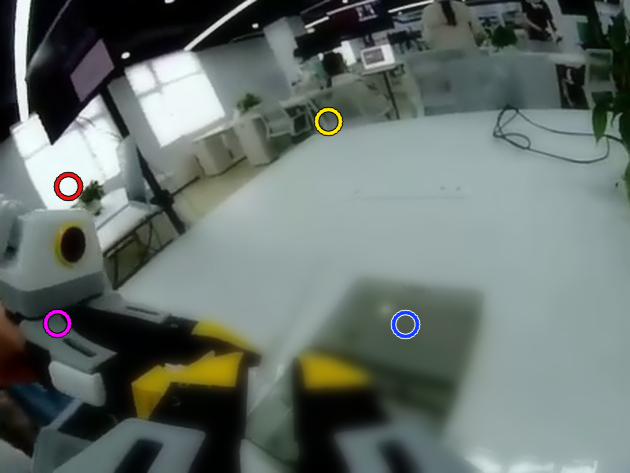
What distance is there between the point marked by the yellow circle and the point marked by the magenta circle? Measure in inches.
Approximately 92.7 inches.
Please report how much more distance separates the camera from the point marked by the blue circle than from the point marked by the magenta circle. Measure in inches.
7.1 inches more distance.
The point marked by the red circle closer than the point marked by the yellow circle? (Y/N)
N.
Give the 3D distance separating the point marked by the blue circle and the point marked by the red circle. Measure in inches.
Just about 196.8 inches.
